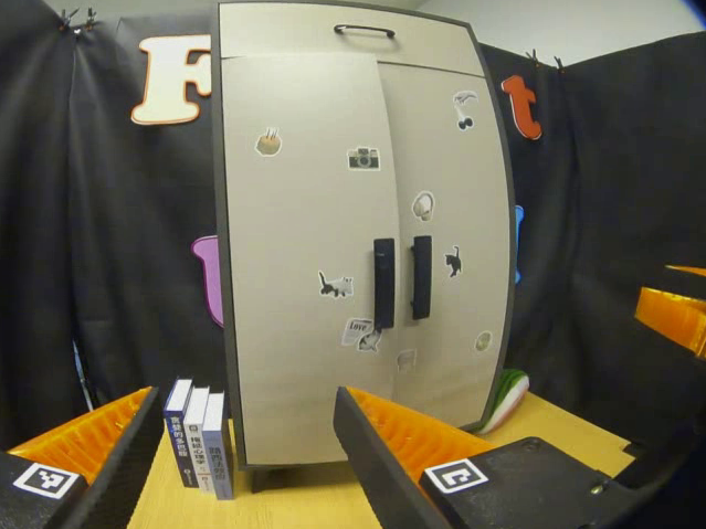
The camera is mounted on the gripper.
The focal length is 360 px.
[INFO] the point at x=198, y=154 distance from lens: 0.67 m
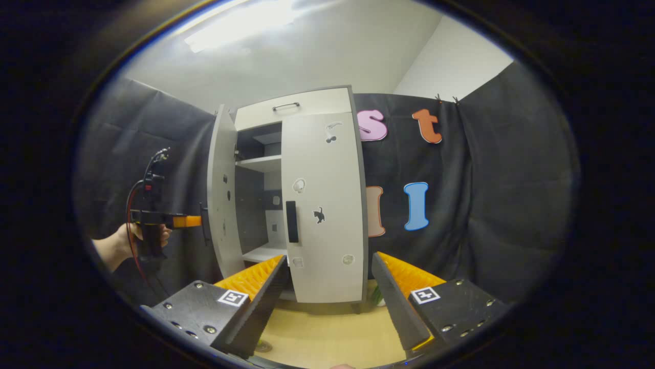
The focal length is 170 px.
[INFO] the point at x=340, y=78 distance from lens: 1.93 m
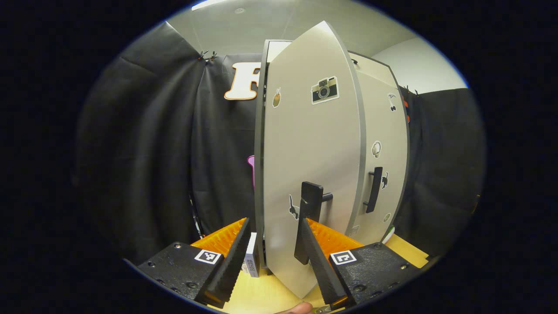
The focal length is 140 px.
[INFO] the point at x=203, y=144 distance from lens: 0.63 m
